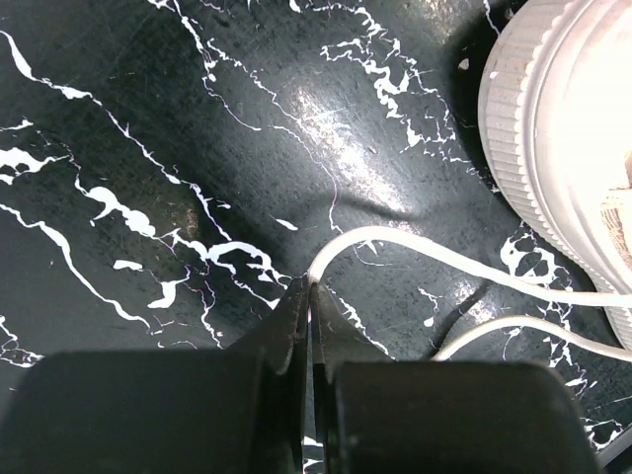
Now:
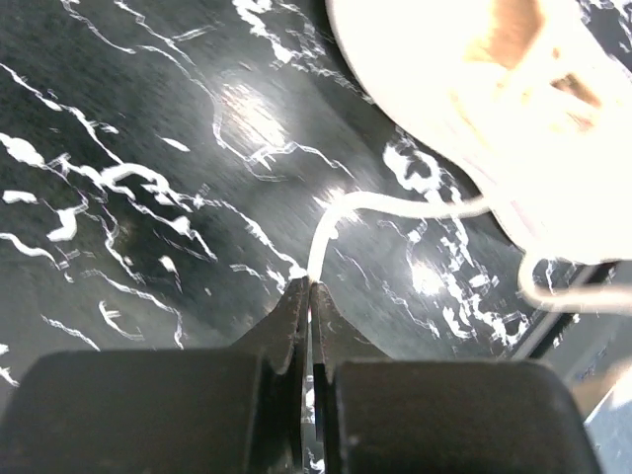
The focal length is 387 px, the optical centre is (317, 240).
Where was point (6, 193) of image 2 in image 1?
[117, 261]
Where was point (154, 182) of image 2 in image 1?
[259, 260]
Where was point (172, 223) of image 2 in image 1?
[269, 302]
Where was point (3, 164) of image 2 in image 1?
[118, 234]
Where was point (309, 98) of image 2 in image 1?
[433, 186]
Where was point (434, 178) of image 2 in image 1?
[549, 274]
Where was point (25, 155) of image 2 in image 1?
[140, 227]
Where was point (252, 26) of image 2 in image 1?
[389, 110]
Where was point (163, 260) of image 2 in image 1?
hidden
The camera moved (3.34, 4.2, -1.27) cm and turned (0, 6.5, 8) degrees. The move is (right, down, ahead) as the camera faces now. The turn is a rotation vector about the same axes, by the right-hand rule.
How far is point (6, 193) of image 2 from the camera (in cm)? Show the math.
In image 1: (117, 261)
Lens distortion: small
Corrected for the turn = (117, 261) rotated by (0, -6.5, -8) degrees = (63, 295)
Disparity in y = 295 - 193 = 102 px
Pixels from centre = 295 - 240 = 55 px
Depth = (focal length * move down - pixels from centre * move ahead) / disparity = (387 * 4.2 - 55 * (-1.27)) / 102 = (1625.4 - (-69.85)) / 102 = 1695.25 / 102 = 16.6 cm
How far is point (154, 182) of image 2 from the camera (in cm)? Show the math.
In image 1: (259, 260)
Lens distortion: small
Corrected for the turn = (259, 260) rotated by (0, -6.5, -8) degrees = (217, 272)
Disparity in y = 272 - 182 = 90 px
Pixels from centre = 272 - 240 = 32 px
Depth = (focal length * move down - pixels from centre * move ahead) / disparity = (387 * 4.2 - 32 * (-1.27)) / 90 = (1625.4 - (-40.64)) / 90 = 1666.04 / 90 = 18.5 cm
